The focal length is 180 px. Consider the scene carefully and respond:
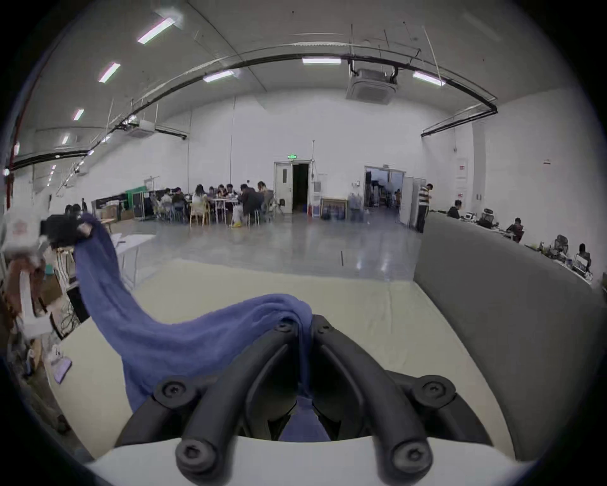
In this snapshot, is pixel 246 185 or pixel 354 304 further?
pixel 246 185

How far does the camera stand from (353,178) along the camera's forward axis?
6.526 metres

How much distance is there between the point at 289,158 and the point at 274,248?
15.613 feet

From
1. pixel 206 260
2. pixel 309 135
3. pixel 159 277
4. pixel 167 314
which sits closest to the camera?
pixel 167 314

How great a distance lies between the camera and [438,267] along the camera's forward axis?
0.874 meters

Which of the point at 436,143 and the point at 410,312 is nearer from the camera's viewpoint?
the point at 410,312

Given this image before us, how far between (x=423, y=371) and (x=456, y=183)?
8642mm

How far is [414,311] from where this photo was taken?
2.717 ft

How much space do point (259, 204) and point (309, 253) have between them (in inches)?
106.64

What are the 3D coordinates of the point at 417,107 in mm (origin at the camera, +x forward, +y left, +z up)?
(5106, -4792, 5693)

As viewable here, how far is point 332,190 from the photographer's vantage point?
6.749m

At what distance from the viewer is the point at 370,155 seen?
242.42 inches

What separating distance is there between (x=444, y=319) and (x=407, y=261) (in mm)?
2385

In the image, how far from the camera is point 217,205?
516.9cm

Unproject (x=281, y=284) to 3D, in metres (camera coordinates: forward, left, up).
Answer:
(1.111, 0.139, -0.261)

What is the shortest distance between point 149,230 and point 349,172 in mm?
7372

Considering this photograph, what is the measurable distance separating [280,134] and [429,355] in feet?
24.988

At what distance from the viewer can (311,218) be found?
656.0cm

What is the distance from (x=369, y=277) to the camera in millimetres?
2279

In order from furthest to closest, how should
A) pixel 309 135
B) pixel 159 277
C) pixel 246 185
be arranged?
pixel 309 135
pixel 246 185
pixel 159 277

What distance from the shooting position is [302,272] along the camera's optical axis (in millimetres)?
2366

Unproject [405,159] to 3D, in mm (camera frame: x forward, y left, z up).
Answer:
(5983, -4086, 3361)

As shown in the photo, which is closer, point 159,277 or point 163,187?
point 159,277
